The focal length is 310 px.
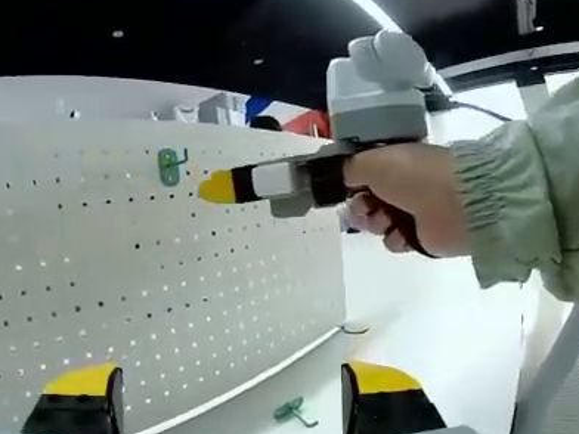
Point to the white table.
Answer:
(415,334)

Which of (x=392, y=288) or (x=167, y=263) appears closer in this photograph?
(x=167, y=263)

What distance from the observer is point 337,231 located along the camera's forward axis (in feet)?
1.96

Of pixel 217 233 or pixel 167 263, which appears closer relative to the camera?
pixel 167 263

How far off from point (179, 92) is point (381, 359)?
3.33m

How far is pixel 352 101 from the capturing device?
0.19 meters

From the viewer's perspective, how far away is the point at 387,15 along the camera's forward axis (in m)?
2.35

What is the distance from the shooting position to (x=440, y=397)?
0.31m

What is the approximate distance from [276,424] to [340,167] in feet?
0.98

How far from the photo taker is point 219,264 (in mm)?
379

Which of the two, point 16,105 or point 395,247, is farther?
point 16,105

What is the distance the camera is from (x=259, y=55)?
10.292 feet

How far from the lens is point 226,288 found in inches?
15.21

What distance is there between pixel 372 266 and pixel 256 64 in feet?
9.77

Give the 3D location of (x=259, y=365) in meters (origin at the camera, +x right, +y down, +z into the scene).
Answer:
(-0.038, 0.217, 0.422)

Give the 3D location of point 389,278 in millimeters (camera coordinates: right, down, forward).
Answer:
(309, 182, 913)

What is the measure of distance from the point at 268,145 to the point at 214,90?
11.329 ft

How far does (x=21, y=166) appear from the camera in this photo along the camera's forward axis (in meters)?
0.21
